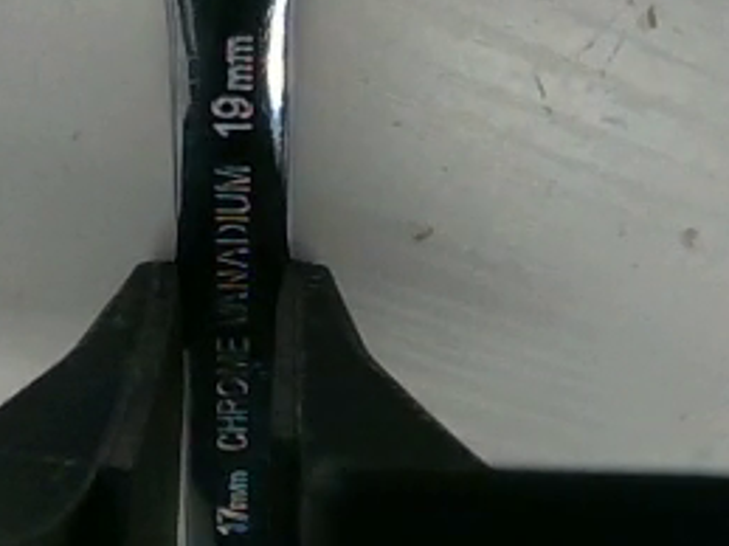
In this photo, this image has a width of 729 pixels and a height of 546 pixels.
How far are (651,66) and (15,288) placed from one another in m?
0.087

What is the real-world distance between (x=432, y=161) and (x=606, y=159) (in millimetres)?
23

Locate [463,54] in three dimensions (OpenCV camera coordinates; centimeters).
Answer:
(1.2, -2.7, 13.4)

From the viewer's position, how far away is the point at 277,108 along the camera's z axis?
0.424 ft

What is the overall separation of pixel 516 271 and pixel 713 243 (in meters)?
0.027

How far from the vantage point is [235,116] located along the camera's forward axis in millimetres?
128

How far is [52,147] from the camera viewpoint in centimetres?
13.5

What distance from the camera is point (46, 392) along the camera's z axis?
0.318 ft

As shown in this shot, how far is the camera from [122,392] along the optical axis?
0.318 feet

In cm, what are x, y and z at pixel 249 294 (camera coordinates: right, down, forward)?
(-1.5, 0.2, 13.9)

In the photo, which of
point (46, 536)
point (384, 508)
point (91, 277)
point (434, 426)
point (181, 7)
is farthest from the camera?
point (91, 277)

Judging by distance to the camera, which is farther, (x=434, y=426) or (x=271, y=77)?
(x=271, y=77)

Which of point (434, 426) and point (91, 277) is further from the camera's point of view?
point (91, 277)

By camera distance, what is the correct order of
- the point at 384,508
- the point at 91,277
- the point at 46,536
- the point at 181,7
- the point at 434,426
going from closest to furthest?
the point at 384,508
the point at 46,536
the point at 434,426
the point at 181,7
the point at 91,277

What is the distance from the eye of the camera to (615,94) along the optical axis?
0.139 meters

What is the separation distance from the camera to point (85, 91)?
13.1cm

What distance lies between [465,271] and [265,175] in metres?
0.034

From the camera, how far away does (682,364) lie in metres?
0.164

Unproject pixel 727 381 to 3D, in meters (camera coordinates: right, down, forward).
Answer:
(0.052, 0.015, 0.167)

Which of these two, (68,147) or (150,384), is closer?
(150,384)

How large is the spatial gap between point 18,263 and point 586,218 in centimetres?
7.6

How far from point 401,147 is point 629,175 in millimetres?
30

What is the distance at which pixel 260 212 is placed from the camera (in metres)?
0.134
